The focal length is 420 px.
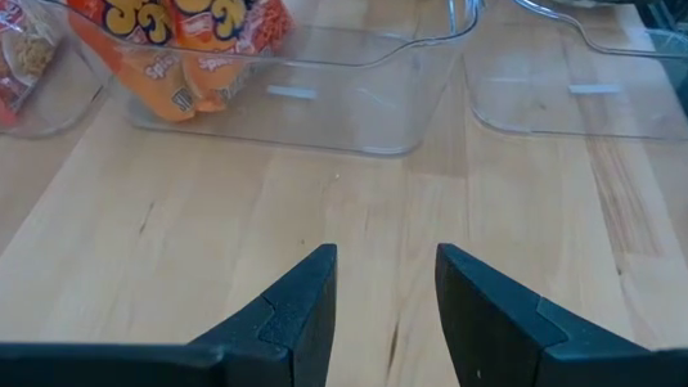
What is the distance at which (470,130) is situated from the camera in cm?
32.6

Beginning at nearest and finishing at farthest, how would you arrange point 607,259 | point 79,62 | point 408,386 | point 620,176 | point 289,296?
point 289,296, point 408,386, point 607,259, point 620,176, point 79,62

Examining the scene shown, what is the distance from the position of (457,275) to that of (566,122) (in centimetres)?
30.2

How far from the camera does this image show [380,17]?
40.7 centimetres

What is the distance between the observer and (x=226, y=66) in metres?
0.285

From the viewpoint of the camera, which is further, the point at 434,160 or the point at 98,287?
the point at 434,160

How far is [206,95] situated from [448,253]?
0.802ft

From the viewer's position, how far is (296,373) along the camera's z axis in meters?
0.061

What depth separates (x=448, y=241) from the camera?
10.61 inches

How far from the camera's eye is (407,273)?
0.840ft

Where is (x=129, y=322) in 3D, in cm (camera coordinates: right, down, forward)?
(-11.9, 7.1, 23.2)

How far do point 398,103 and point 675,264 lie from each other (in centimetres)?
22.1

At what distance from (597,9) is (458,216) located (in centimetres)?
31.5

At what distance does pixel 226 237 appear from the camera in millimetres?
264

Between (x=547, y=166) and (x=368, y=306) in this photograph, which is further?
(x=547, y=166)

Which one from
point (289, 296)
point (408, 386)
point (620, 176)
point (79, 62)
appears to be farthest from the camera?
point (79, 62)

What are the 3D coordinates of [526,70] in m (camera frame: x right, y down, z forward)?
(0.164, -0.111, 0.370)

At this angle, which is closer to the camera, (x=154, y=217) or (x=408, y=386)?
(x=408, y=386)

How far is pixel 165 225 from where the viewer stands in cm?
26.7

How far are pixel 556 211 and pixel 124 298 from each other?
0.922ft

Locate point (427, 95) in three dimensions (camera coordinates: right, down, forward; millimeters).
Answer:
(70, -82, 348)

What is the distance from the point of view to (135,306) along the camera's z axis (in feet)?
0.777

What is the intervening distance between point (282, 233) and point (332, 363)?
0.086 metres
